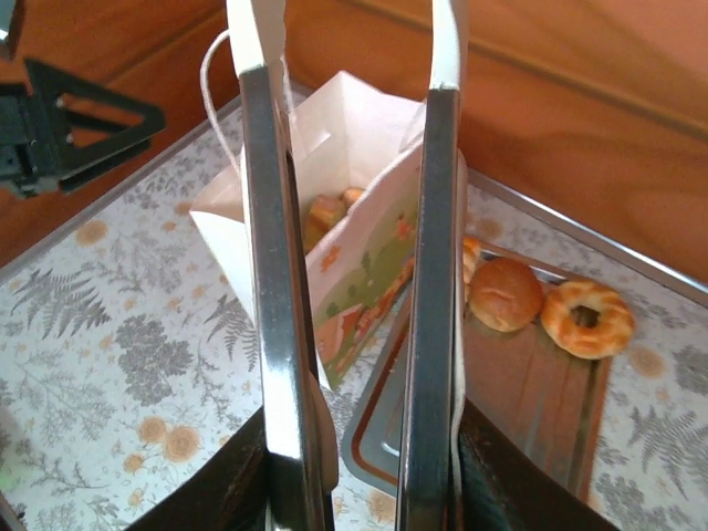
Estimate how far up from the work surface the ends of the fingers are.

To bring its tips level with the work surface, the hand must descend 42.3 cm.

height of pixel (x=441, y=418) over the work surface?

Relative to the work surface, the height of pixel (x=441, y=418) is 44.0 cm.

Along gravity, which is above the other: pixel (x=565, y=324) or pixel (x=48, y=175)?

Of pixel (x=565, y=324) and pixel (x=48, y=175), pixel (x=48, y=175) is higher.

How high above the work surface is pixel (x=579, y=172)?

Measured up from the work surface, pixel (x=579, y=172) is at 6.4 cm.

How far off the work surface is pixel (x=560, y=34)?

Measured up from the work surface, pixel (x=560, y=34) is at 22.7 cm.

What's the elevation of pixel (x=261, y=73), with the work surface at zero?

Pixel (x=261, y=73) is 46.3 cm above the work surface.

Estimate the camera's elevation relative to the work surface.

The camera is 52.1 cm above the work surface.

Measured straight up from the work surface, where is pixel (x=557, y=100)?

Relative to the work surface, the height of pixel (x=557, y=100) is 15.0 cm.

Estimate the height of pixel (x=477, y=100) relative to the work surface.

Pixel (x=477, y=100) is 10.3 cm above the work surface.

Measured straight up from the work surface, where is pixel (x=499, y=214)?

Pixel (x=499, y=214) is 0.0 cm above the work surface.

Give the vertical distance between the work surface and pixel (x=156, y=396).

Measured up from the work surface, pixel (x=156, y=396) is at 0.0 cm.

